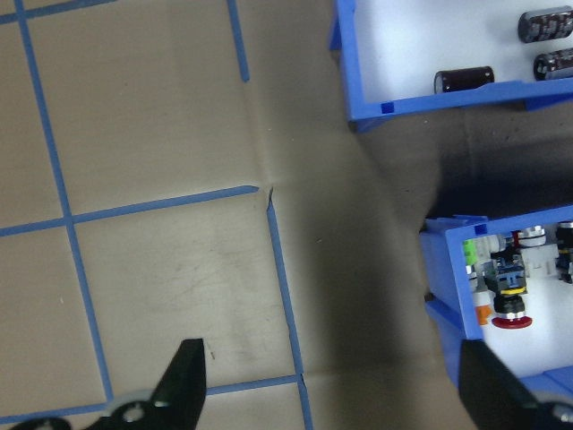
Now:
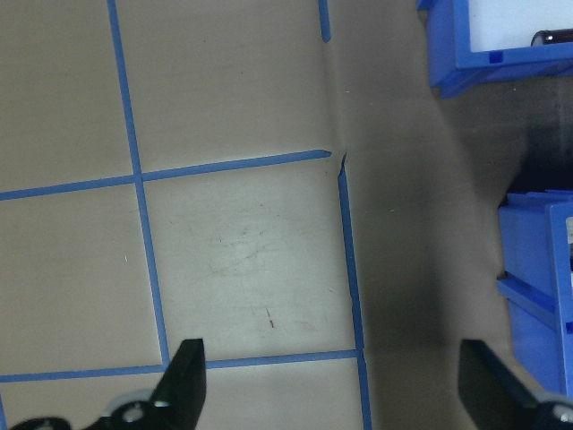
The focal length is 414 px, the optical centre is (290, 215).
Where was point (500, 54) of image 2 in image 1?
[391, 105]
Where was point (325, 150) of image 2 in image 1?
[252, 185]
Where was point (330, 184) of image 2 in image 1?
[260, 217]
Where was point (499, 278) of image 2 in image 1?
[426, 299]
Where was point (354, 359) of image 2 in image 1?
[294, 384]
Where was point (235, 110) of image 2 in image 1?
[161, 150]
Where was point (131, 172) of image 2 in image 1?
[60, 215]
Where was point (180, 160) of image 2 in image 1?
[110, 201]
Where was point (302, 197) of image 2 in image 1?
[233, 232]
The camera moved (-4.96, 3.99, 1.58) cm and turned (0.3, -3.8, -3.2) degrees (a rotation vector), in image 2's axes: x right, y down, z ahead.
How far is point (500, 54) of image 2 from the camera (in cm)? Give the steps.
Same point in image 1: (391, 105)
Lens distortion: small
With the camera's turn undone = (391, 105) rotated by (-0.3, 3.8, 3.2) degrees = (427, 112)
Shift in x = 427 − 500 = -73 px
Pixels from centre = 427 − 290 = 137 px
Depth = (focal length × move right − pixels from centre × move ahead) / shift = (414 × (-4.96) − 137 × 1.58) / (-73) = (-2053.44 − 216.46) / (-73) = -2269.9 / (-73) = 31.1 cm
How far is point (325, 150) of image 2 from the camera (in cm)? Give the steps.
Same point in image 1: (252, 185)
Lens distortion: small
With the camera's turn undone = (252, 185) rotated by (-0.3, 3.8, 3.2) degrees = (281, 186)
Shift in x = 281 − 325 = -44 px
Pixels from centre = 281 − 290 = -9 px
Depth = (focal length × move right − pixels from centre × move ahead) / shift = (414 × (-4.96) − (-9) × 1.58) / (-44) = (-2053.44 − (-14.22)) / (-44) = -2039.22 / (-44) = 46.3 cm
